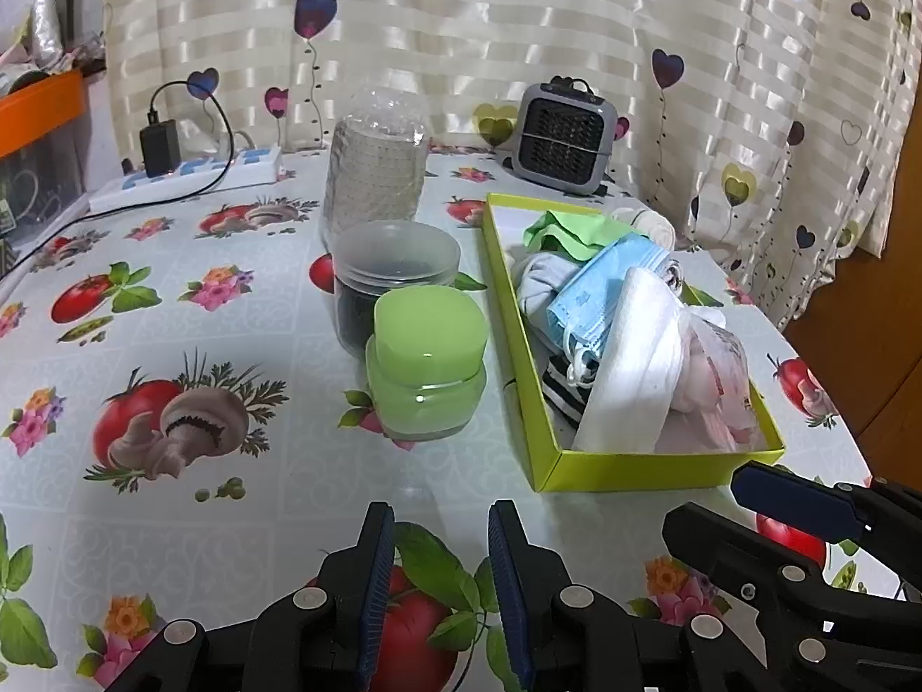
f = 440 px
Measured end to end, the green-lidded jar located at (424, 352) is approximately 7 cm.
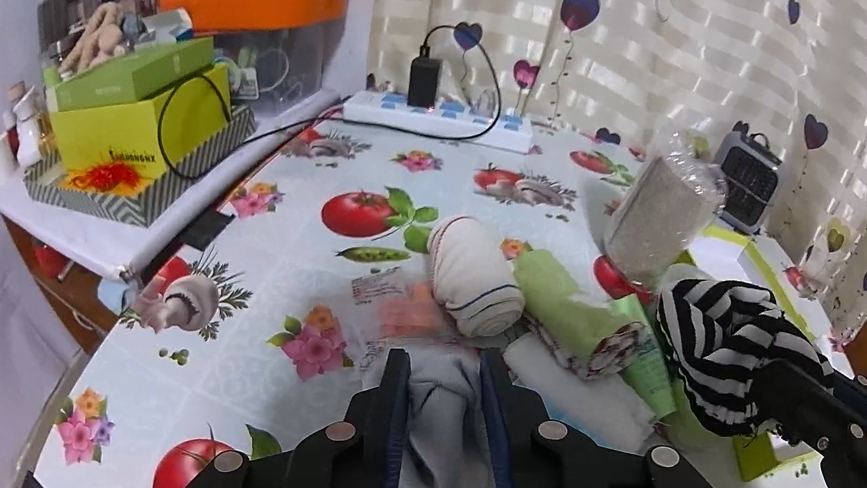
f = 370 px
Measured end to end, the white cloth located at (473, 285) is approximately 8 cm.
